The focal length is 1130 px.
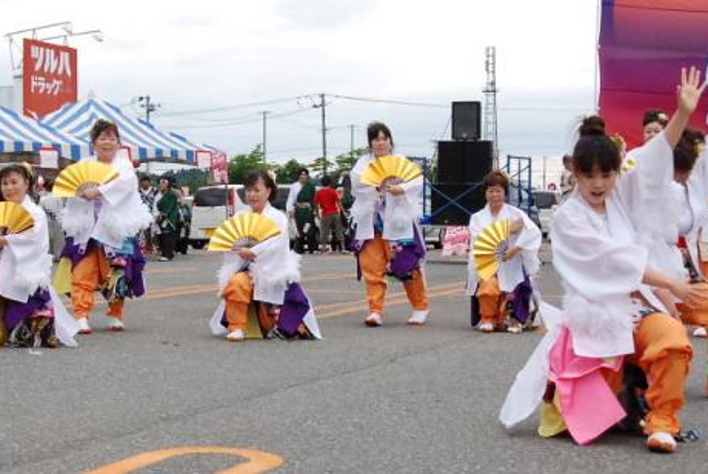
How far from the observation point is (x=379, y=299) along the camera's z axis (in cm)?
1011

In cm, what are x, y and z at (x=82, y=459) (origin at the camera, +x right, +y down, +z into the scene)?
(-108, 89, 447)

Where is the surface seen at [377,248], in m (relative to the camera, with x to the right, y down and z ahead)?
(0.21, 0.11, 10.27)

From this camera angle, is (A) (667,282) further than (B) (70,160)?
No

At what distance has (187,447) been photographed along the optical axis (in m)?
4.71

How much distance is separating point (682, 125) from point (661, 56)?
10.8 metres

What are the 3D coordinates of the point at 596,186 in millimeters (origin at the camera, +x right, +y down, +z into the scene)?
(1082, -223, 5130)

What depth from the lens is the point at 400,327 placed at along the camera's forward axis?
1000cm

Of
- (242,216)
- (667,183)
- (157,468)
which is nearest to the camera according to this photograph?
(157,468)

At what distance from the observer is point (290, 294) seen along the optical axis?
884 cm

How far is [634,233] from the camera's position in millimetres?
5247

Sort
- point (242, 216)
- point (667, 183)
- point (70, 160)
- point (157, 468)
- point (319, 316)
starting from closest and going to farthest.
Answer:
point (157, 468), point (667, 183), point (242, 216), point (319, 316), point (70, 160)

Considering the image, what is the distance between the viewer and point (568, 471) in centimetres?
442

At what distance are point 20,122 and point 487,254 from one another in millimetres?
13996

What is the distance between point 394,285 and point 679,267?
954 cm

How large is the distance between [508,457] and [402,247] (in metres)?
5.63

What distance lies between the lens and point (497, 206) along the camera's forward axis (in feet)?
33.5

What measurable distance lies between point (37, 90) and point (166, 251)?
56.8 feet

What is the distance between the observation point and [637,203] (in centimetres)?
524

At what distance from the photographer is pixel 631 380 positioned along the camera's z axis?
515 centimetres

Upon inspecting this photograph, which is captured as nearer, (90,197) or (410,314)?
(90,197)

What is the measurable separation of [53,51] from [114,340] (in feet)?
104

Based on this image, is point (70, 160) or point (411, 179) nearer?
point (411, 179)
